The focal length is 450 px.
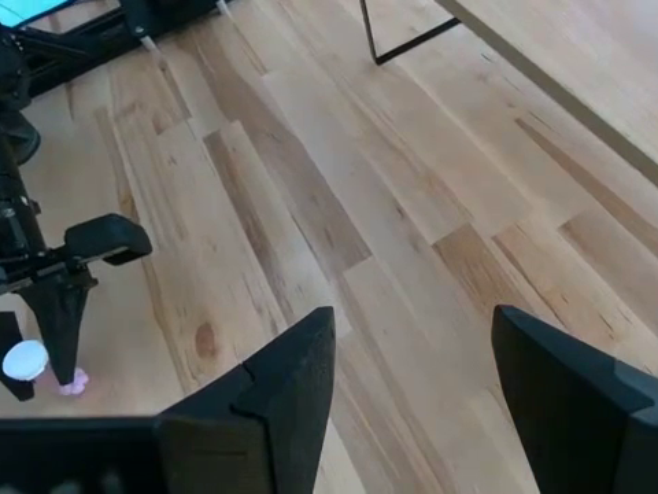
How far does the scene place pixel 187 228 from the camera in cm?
43.5

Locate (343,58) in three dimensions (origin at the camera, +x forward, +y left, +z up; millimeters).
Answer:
(497, -17, 211)

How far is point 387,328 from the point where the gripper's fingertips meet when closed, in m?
0.233

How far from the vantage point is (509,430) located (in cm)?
28.0

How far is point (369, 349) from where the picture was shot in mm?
331

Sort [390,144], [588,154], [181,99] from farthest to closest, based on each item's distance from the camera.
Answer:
[181,99] > [390,144] > [588,154]

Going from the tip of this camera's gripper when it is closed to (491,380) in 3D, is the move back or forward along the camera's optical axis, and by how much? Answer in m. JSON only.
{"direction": "forward", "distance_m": 0.190}

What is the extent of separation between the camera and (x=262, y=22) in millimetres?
567

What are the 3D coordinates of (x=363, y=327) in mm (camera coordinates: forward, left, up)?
(340, -28, -62)

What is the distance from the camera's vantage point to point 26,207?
326mm

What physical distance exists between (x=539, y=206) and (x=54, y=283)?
14.43 inches

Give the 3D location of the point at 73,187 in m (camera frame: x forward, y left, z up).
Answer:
(0.503, 0.270, 0.064)

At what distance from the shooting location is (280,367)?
74 mm

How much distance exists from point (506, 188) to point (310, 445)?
0.334 meters

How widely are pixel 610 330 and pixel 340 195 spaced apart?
0.800ft

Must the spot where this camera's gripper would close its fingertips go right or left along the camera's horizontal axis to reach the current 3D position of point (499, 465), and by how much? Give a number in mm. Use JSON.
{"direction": "right", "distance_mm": 86}

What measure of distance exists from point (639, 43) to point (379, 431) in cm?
28.3

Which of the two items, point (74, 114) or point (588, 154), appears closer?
point (588, 154)

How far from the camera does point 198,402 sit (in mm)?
64

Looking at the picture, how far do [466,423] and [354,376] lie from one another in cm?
8.5

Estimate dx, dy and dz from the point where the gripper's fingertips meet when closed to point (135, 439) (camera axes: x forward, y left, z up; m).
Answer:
(-0.070, 0.038, 0.003)

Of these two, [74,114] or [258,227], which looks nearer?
[258,227]

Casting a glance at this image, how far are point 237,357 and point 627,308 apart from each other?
293 millimetres

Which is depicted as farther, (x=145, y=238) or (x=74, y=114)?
(x=74, y=114)

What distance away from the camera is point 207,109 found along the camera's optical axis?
0.512 metres

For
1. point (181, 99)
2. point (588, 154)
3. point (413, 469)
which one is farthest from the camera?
point (181, 99)

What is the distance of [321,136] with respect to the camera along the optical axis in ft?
1.470
